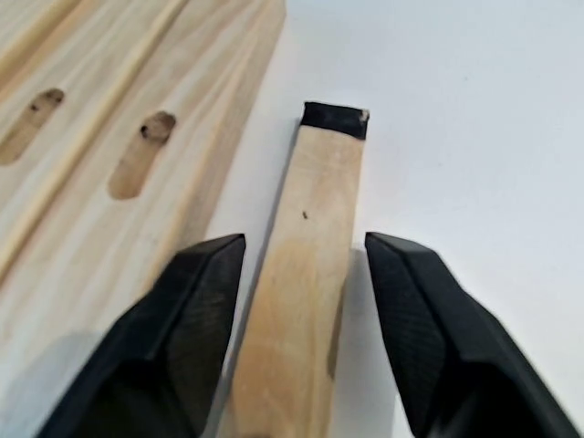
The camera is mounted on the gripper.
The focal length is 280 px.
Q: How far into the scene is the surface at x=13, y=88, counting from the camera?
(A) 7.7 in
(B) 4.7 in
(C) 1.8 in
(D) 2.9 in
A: B
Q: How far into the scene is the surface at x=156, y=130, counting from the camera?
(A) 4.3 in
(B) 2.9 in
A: A
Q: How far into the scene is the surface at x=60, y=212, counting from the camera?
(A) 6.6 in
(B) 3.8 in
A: B
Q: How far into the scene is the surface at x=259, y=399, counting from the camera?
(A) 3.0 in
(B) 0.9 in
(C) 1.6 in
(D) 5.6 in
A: A
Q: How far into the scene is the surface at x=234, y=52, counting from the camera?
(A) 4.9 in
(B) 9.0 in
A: A
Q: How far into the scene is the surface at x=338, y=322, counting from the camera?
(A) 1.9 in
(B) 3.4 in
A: B
